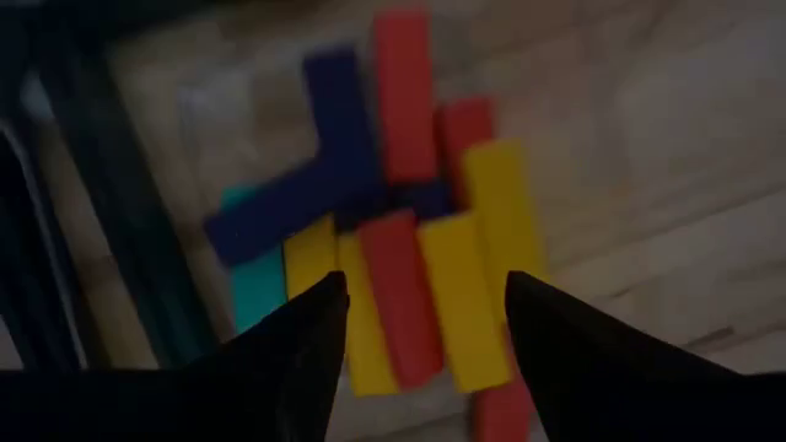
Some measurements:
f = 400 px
<question>Judging by the image, how wide do you think the long red block located at (388,237) is?</question>
<answer>2.3 centimeters</answer>
<question>Please estimate how far the yellow block located at (470,327) lies from the teal block located at (258,275).</question>
<answer>9.7 centimeters</answer>
<question>What's the minimum gripper opening that fits around the yellow block located at (470,327)?</question>
<answer>2.3 centimeters</answer>
<question>How far do you reckon the red bar located at (402,37) is from the long red block located at (388,237)?</question>
<answer>9.0 centimeters</answer>
<question>Give me the longest visible dimension of the yellow block located at (470,327).</question>
<answer>7.5 centimeters</answer>
<question>If you measured the long red block located at (388,237) with a tape, what would you get along its longest side?</question>
<answer>7.6 centimeters</answer>
